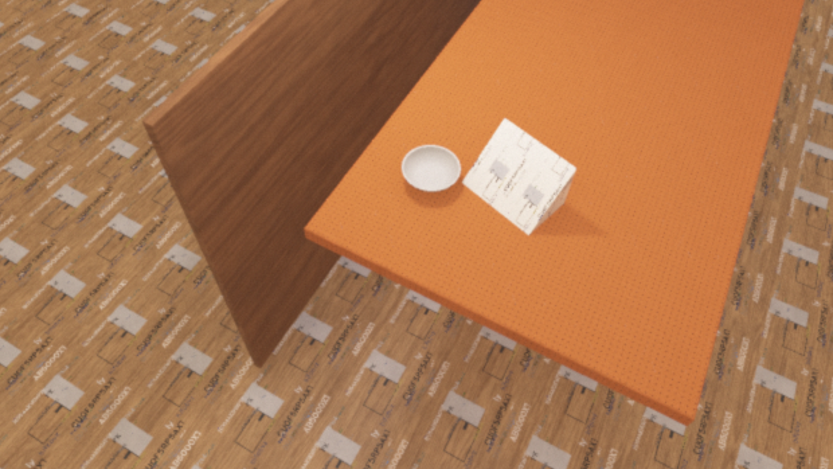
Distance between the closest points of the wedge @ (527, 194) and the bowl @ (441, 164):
1.6 cm
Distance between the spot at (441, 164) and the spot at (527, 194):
15.5 cm
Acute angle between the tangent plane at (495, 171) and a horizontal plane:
45°
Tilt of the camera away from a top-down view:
33°
